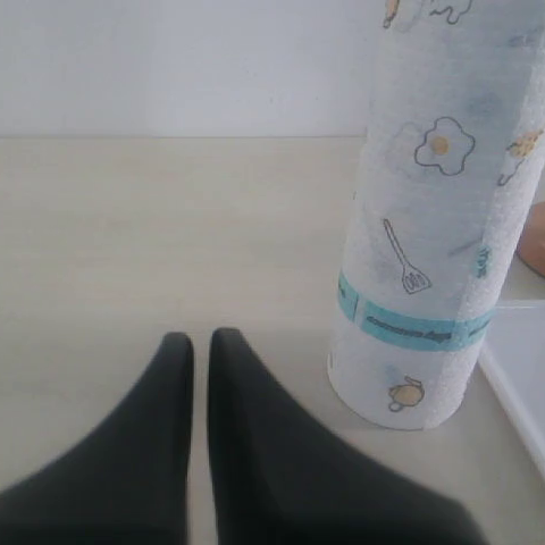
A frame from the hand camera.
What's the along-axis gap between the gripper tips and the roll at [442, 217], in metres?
Roughly 0.137 metres ahead of the tips.
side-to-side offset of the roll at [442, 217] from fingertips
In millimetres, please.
Probably 105 millimetres right.
